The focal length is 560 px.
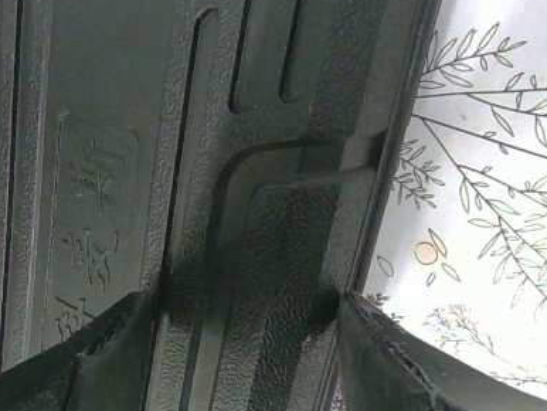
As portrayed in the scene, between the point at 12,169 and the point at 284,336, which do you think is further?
the point at 12,169

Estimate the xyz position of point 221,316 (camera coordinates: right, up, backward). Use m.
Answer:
(-0.013, -0.028, -0.136)

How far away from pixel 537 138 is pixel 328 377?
3.55 inches

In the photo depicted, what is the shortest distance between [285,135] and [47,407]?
73 mm

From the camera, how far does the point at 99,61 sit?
0.467 feet

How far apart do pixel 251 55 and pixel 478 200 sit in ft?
0.290

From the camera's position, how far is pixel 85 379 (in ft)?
0.279

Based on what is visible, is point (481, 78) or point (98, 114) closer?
point (98, 114)

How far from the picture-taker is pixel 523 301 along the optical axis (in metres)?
0.170

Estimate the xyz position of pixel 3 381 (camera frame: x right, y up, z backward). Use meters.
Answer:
(-0.042, -0.028, -0.083)

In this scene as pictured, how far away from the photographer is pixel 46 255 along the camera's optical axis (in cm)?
16.3

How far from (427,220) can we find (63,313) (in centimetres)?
11.7

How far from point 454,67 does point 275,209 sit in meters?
0.079

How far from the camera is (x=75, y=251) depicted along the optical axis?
0.518ft

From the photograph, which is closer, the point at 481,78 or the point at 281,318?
the point at 281,318

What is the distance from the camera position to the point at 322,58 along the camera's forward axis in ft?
0.379

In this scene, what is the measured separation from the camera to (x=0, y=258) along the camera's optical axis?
6.80 inches

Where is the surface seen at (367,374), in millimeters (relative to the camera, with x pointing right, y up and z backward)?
(18, -33, -108)

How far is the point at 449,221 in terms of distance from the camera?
0.576 ft

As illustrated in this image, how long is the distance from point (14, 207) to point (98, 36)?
6.1 centimetres

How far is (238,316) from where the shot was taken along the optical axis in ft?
0.440
